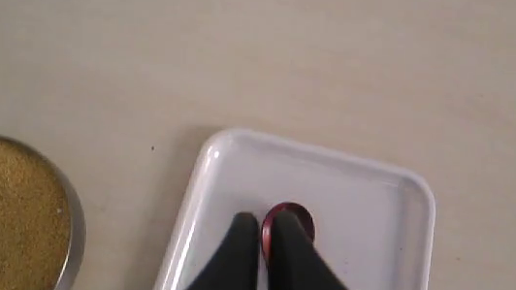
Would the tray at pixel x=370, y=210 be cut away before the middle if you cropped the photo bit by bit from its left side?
no
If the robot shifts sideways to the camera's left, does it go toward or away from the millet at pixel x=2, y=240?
toward
